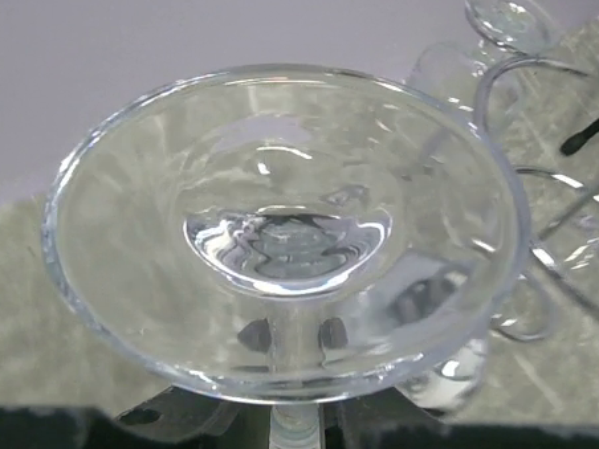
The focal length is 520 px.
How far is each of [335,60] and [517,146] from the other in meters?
0.237

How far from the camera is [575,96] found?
681 mm

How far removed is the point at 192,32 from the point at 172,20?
0.81 inches

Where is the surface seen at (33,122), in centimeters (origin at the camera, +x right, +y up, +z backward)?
(-18.8, 7.2, -38.0)

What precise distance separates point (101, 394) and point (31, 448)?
34.8 cm

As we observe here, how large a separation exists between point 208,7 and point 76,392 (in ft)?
0.944

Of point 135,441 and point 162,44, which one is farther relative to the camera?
point 162,44

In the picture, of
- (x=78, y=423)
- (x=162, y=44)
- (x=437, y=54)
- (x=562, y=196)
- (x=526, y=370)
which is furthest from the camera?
(x=562, y=196)

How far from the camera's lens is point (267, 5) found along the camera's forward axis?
425mm

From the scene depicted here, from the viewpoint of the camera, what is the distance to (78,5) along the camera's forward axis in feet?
1.111

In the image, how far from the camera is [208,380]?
0.090 meters

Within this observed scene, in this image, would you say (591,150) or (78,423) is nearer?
(78,423)

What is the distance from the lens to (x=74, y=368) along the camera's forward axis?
1.151 ft

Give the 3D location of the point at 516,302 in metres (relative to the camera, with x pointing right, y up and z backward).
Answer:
(0.202, -0.073, -0.471)

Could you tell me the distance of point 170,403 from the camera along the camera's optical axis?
0.270 feet

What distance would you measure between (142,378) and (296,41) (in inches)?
12.27

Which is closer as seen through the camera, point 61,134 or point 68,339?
point 68,339

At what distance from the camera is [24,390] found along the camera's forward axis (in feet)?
1.103

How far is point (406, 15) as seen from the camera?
1.758 feet

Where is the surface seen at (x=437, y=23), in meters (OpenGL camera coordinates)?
(0.153, 0.221, -0.581)

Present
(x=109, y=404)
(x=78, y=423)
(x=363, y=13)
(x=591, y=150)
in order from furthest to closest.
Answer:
(x=591, y=150) > (x=363, y=13) > (x=109, y=404) > (x=78, y=423)

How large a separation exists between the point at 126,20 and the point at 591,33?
71.5cm

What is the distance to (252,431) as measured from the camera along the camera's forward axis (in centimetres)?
9.1
